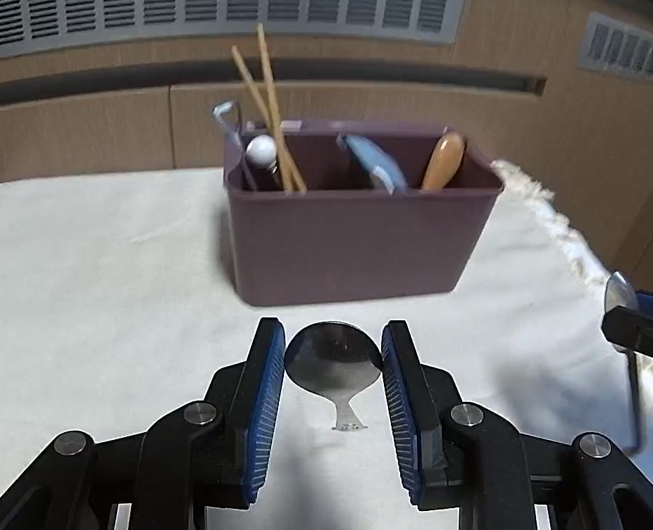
1. What's the range from the camera to the white cloth seen at (82, 305)? No need to be exact. (Use "can't see it" if it's out of view.)
That's 0.29m.
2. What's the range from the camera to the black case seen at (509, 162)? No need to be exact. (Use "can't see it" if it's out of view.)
can't see it
3. How far is the maroon utensil caddy seen at (357, 234) from where the picture was taken? No need to be exact. (Use "can't see it" if it's out of view.)
The maroon utensil caddy seen at (357, 234) sits about 0.27m away.
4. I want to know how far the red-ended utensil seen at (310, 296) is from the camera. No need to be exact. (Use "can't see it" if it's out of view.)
can't see it
